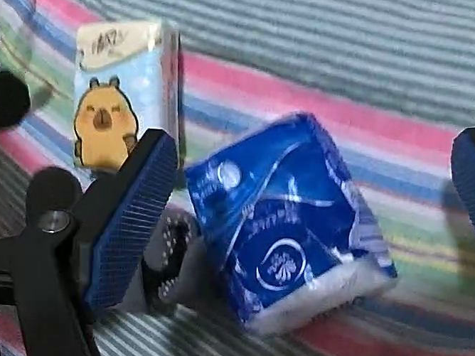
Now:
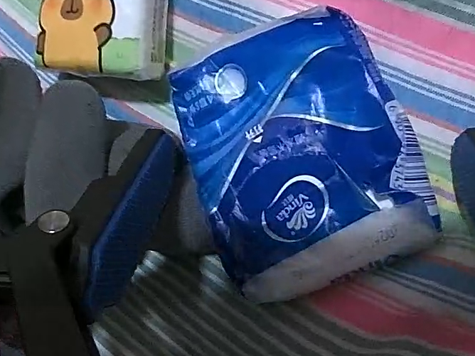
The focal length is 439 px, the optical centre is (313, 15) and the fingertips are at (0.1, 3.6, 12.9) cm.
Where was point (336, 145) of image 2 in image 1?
[308, 216]
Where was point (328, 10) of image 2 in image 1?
[299, 116]
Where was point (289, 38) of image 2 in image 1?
[270, 138]
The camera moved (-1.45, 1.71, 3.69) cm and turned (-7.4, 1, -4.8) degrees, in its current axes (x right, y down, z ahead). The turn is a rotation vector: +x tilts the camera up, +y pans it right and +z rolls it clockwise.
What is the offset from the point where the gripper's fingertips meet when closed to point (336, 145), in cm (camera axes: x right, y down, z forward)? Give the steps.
Match in image 1: (308, 216)
Lens distortion: large, but it has little effect on this depth
With the camera's turn undone = (308, 216) rotated by (7.4, -1, 4.8) degrees = (287, 150)
Shift in x = 287 − 336 = -49 px
Pixels from centre = 287 − 313 = -26 px
Depth = (focal length × move right − pixels from centre × move ahead) / shift = (439 × (-1.45) − (-26) × 3.69) / (-49) = (-636.55 − (-95.94)) / (-49) = -540.61 / (-49) = 11.0 cm
Right of the camera = (x − centre x) × depth / focal length = (336 − 313) × 11.0 / 439 = 0.6 cm
Down from the camera = (y − centre y) × depth / focal length = (145 − 15) × 11.0 / 439 = 3.3 cm
From the fingertips = (right, down, depth) − fingertips = (0.6, 3.3, 11.0) − (0.1, 3.6, 12.9) = (0.5, -0.3, -1.9) cm
Between the fingers? yes
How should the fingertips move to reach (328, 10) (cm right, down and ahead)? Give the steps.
Match in image 1: (299, 116)
Lens distortion: small
With the camera's turn undone = (299, 116) rotated by (7.4, -1, 4.8) degrees = (286, 56)
Shift in y = 56 − 10 = 46 px
Pixels from centre = 56 − 15 = 41 px
Depth = (focal length × move down − pixels from centre × move ahead) / shift = (439 × 1.71 − 41 × 3.69) / 46 = (750.69 − 151.29) / 46 = 599.4 / 46 = 13.0 cm
Right of the camera = (x − centre x) × depth / focal length = (328 − 313) × 13.0 / 439 = 0.4 cm
Down from the camera = (y − centre y) × depth / focal length = (10 − 15) × 13.0 / 439 = -0.1 cm
From the fingertips = (right, down, depth) − fingertips = (0.4, -0.1, 13.0) − (0.1, 3.6, 12.9) = (0.3, -3.7, 0.1) cm
Between the fingers? no
